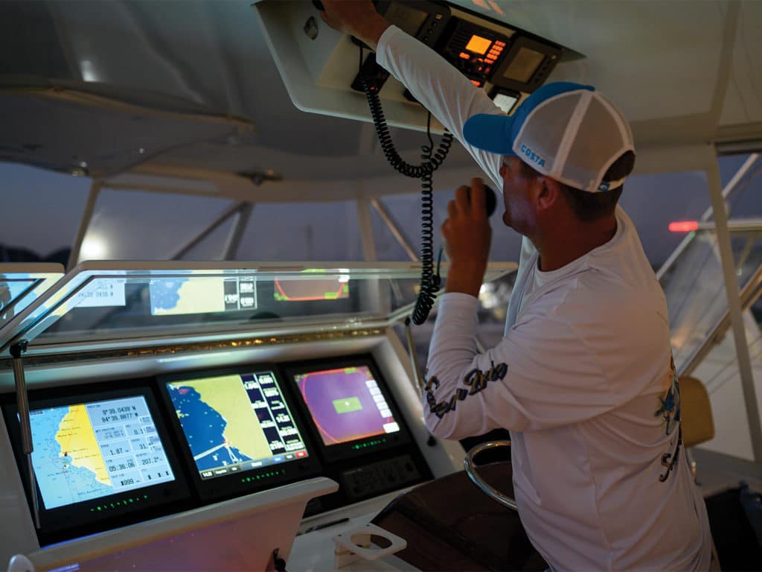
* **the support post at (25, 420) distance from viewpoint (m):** 1.59
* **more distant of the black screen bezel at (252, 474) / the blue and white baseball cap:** black screen bezel
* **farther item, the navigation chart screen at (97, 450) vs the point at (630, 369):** navigation chart screen at (97, 450)
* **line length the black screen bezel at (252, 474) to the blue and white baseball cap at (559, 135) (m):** 0.97
